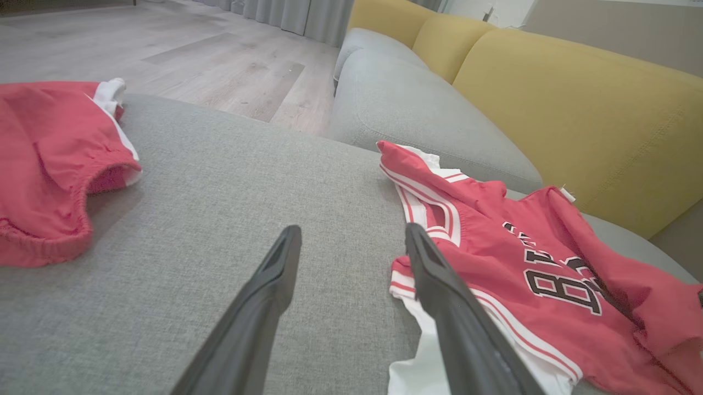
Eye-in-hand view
* **camera depth of the spot at (x=528, y=83):** 935mm.
* **camera depth of the spot at (x=526, y=304):** 224mm.
* **camera depth of the spot at (x=576, y=261):** 290mm.
* **camera depth of the spot at (x=104, y=181):** 192mm.
* **camera depth of the spot at (x=93, y=250):** 166mm.
